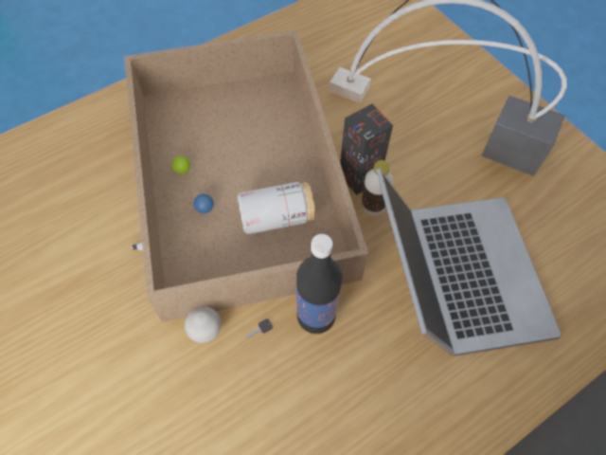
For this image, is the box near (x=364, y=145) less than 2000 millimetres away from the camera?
Yep

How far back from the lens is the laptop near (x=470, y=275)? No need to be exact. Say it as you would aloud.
One thousand ninety-two millimetres

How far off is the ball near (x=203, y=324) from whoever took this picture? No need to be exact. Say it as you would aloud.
Nine hundred eighty-four millimetres

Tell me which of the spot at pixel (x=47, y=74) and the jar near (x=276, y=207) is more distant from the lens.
The spot at pixel (x=47, y=74)

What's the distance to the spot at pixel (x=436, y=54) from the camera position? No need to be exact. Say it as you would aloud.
One thousand four hundred eleven millimetres

